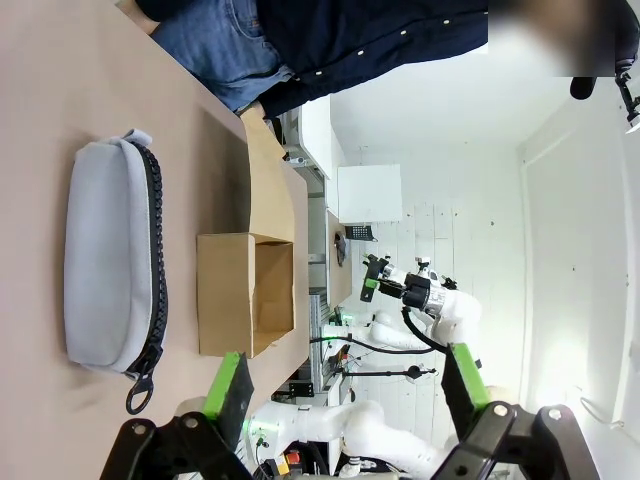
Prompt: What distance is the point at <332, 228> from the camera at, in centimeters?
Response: 218.5 centimeters or so.

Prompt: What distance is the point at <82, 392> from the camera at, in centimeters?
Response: 27.8 centimeters or so.

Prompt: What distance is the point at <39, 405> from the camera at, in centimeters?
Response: 22.3 centimeters or so.

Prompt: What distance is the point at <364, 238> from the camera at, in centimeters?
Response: 274.5 centimeters or so.

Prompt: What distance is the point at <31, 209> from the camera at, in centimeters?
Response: 23.6 centimeters or so.

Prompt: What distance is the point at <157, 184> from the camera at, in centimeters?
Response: 29.7 centimeters or so.

